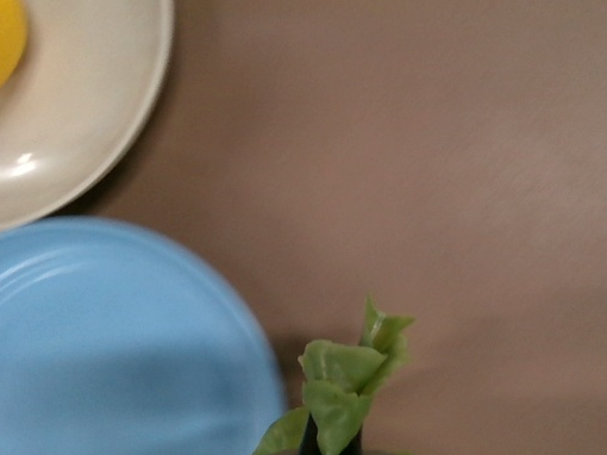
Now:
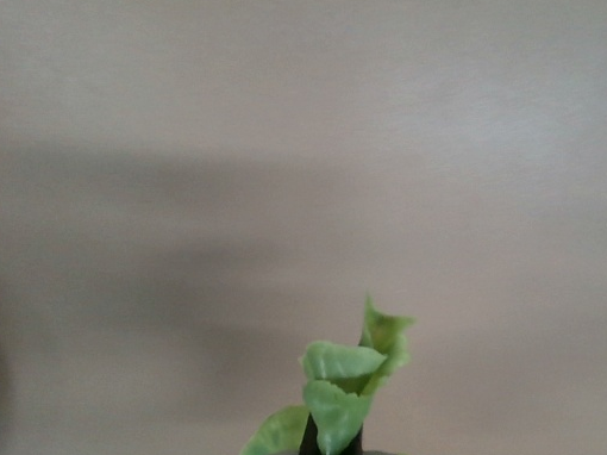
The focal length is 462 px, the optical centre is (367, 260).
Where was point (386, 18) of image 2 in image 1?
out of view
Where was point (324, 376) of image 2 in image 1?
moved
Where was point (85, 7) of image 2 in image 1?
out of view
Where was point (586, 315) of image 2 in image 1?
out of view
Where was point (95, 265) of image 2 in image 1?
[419, 173]
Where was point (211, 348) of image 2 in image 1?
[601, 266]
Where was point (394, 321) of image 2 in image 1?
moved
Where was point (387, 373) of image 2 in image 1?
moved
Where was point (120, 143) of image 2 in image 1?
[438, 0]
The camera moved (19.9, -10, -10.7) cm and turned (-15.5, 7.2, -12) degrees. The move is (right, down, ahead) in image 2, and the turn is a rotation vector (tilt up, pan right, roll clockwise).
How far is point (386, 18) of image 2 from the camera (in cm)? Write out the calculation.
Match in image 1: out of view, so can't triangulate
Depth: about 28.2 cm
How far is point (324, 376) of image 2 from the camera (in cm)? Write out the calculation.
Match in image 1: it moved, so can't triangulate
Depth: about 14.1 cm
